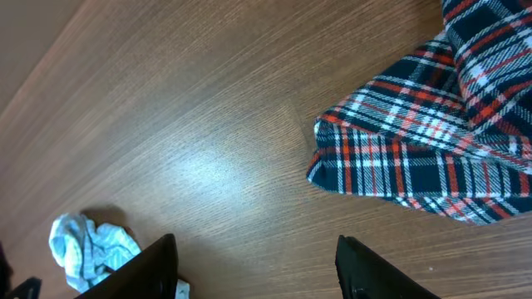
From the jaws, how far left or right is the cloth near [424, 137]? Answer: 4.6 inches to the right, more or less.
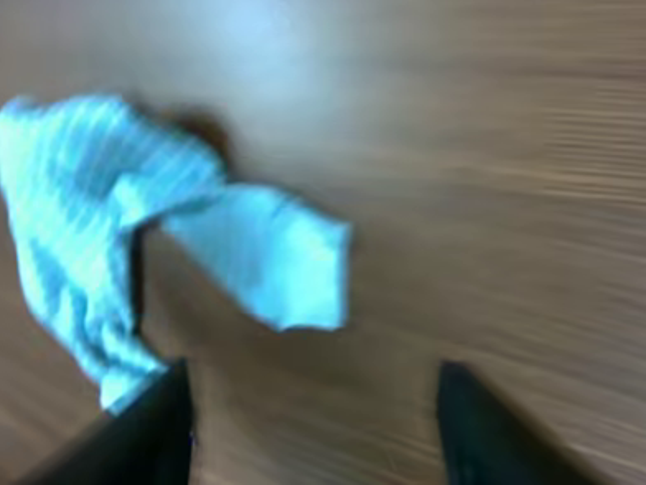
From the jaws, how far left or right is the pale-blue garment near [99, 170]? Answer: 5.6 inches to the left, more or less.
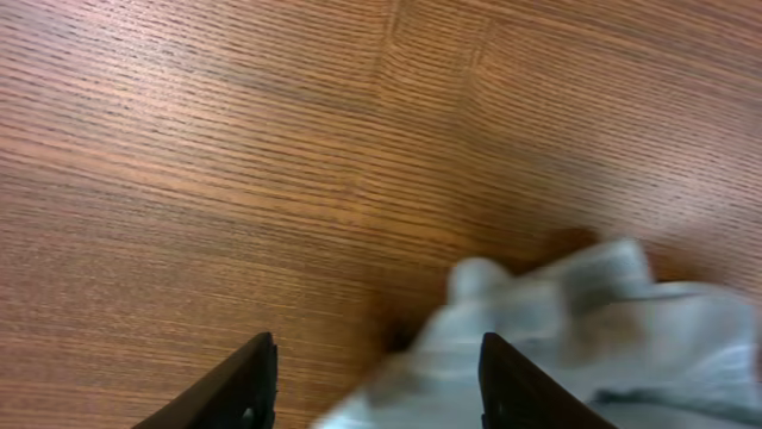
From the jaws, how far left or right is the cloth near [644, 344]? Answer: 4.9 inches to the right, more or less.
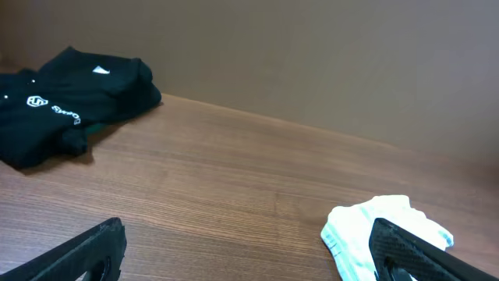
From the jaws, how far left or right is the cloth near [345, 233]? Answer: 4.5 inches to the right, more or less.
